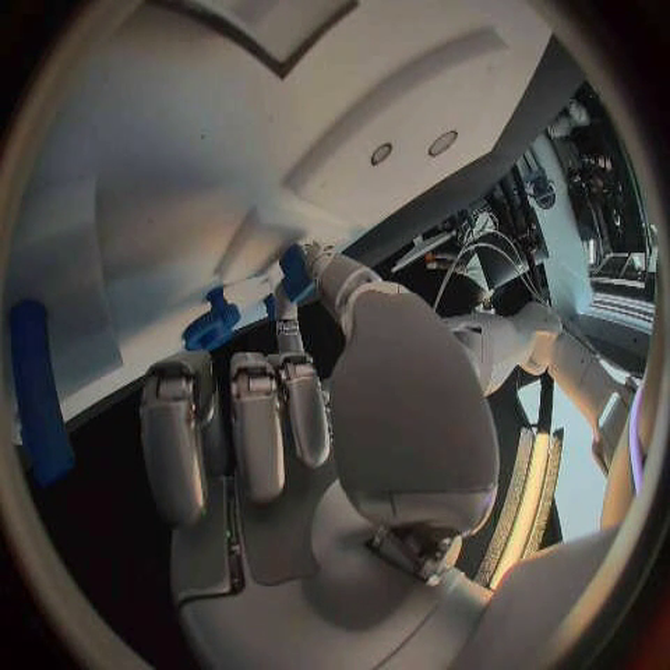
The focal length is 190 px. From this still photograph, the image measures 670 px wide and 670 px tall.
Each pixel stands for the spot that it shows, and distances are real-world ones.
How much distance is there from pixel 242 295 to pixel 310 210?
0.11 meters

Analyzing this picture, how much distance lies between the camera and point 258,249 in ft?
0.34

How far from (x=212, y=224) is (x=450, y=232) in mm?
1613

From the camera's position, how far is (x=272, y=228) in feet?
0.31

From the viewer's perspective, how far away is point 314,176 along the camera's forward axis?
7.1 centimetres

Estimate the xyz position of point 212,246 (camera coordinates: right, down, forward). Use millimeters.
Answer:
(-60, -36, 82)

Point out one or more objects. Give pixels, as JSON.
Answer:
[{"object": "blue bar", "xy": [39, 395]}]

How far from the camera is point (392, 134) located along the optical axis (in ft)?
0.21

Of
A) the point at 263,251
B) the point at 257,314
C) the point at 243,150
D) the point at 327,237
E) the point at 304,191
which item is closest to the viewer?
the point at 243,150

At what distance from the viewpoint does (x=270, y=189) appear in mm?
72

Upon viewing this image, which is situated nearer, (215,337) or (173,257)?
(173,257)

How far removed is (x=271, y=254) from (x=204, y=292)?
5.4 centimetres

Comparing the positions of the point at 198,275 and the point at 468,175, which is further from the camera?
the point at 468,175

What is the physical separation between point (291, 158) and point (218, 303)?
0.10 metres

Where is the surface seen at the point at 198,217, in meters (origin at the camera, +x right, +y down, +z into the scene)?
(-0.053, -0.038, 0.060)

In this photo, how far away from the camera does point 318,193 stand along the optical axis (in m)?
0.09

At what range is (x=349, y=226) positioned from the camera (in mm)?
156

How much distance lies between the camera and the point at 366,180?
9.5 centimetres
